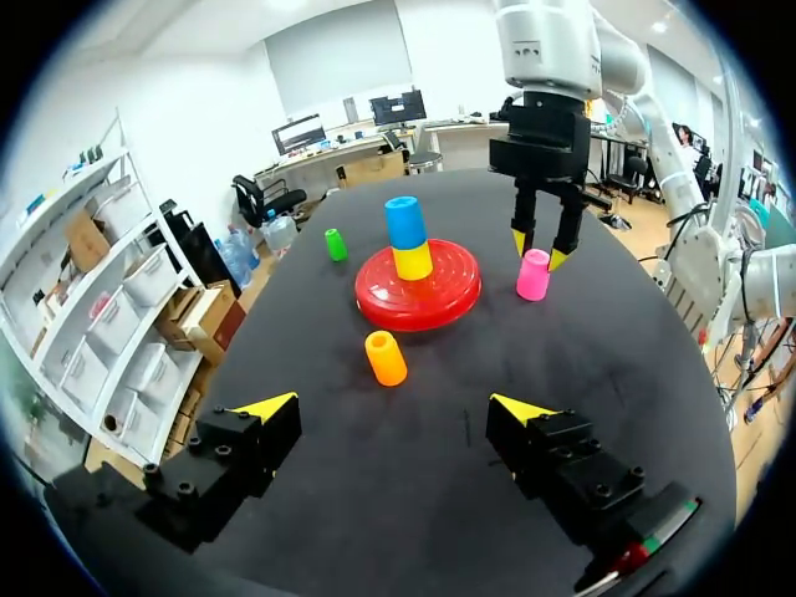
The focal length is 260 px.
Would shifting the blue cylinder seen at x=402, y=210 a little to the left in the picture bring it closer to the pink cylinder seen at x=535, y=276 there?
no
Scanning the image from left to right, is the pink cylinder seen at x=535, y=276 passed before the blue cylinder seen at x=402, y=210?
no
